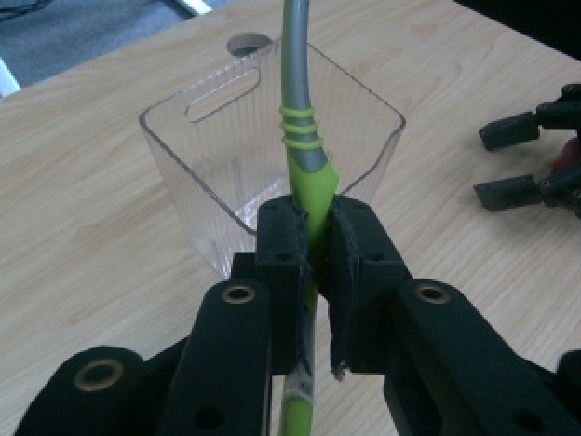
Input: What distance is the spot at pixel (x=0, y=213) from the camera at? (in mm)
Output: 297 mm
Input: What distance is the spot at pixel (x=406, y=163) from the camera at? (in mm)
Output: 345 mm
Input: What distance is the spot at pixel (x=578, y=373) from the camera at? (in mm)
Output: 59 mm
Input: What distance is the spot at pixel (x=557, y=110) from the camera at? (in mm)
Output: 314 mm
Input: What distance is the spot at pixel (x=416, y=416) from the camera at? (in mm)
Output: 69 mm
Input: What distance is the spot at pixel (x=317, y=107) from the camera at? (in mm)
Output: 267 mm
